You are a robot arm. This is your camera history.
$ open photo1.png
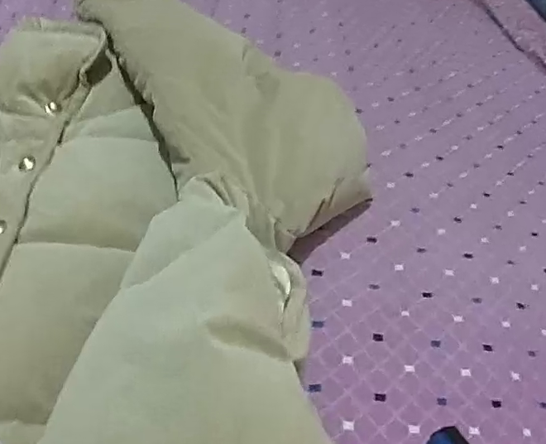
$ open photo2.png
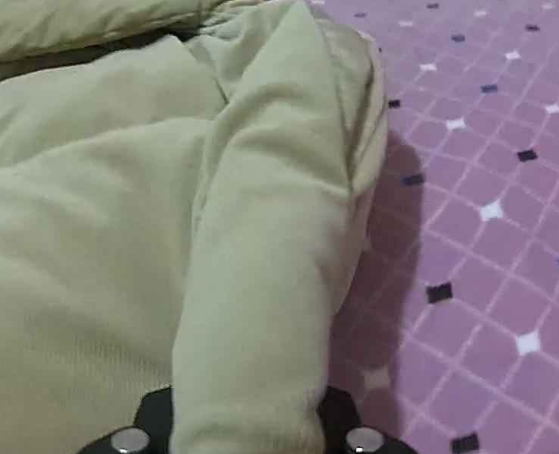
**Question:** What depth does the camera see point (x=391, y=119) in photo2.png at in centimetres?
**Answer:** About 20.8 cm.

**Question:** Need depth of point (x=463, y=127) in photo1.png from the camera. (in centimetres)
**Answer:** About 64.0 cm.

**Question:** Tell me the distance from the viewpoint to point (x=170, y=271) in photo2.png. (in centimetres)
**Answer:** About 13.7 cm.

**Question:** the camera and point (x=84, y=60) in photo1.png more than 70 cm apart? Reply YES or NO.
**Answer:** NO.

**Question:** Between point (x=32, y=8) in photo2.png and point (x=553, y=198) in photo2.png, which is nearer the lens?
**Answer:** Point (x=553, y=198) in photo2.png.

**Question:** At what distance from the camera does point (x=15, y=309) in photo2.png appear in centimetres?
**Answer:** About 12.0 cm.

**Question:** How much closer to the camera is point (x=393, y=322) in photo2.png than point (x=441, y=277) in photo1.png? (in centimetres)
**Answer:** 29.2 cm.

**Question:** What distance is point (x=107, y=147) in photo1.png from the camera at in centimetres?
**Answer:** About 40.0 cm.

